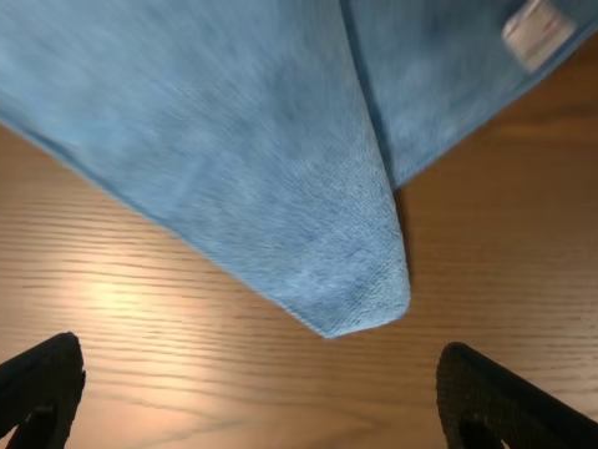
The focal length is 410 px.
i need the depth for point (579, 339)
24.9 centimeters
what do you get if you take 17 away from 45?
45 minus 17 is 28.
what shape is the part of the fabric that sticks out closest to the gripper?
a blunt, tapered point
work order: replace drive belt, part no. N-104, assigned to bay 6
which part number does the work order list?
the work order lists part number N-104.
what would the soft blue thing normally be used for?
wiping or drying things
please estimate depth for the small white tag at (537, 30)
19.8 centimeters
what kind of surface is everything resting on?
it's a brown surface with a wood grain look.
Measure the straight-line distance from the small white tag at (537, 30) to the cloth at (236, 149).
15.1 centimeters
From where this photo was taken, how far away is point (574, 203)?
22.5 centimeters
